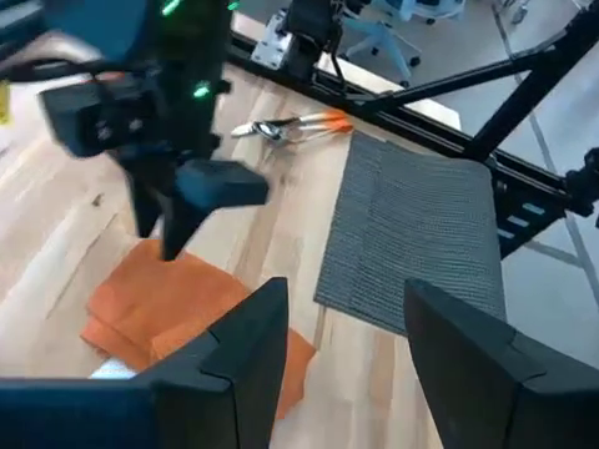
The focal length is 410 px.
The camera sees pixel <95, 349> at a depth of 37.0 centimetres.
The camera sees pixel <553, 316> at a depth of 186.0 centimetres.
Measured from the camera, the closer of pixel <187, 322> and pixel <251, 190> is pixel <251, 190>.
The distance between the camera and pixel <120, 54> comes out to 21.9 centimetres.
The distance from the camera to pixel <190, 316> is 41.7 centimetres.
The actual distance between pixel <95, 349> and pixel <187, 322> is close to 8.5 centimetres.
